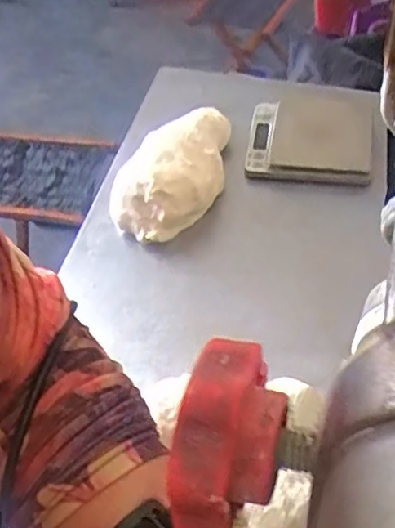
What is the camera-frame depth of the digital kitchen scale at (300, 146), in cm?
64.2
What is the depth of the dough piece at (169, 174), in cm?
59.4
